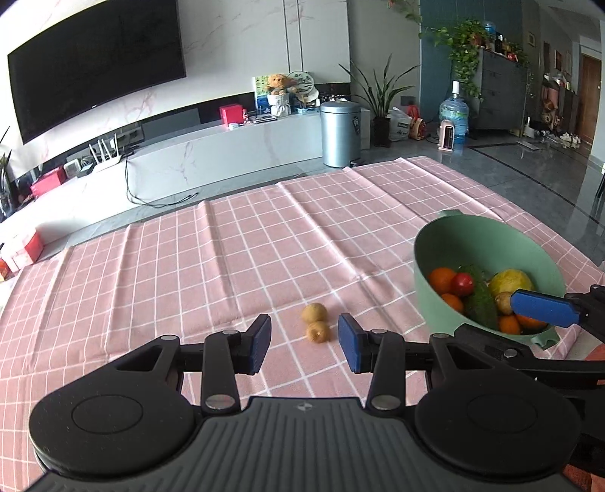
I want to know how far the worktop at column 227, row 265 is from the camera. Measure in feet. 1.3 feet
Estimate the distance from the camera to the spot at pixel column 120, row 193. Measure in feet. 4.7 feet
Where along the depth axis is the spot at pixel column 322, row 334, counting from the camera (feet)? 0.9 feet
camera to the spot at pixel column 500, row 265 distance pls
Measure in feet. 1.1 feet
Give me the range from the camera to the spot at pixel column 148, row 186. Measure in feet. 4.9 feet
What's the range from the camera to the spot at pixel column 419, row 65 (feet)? 6.5 feet
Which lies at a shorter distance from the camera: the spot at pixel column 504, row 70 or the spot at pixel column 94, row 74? The spot at pixel column 94, row 74
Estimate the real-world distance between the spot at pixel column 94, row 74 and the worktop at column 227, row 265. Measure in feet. 5.6 feet
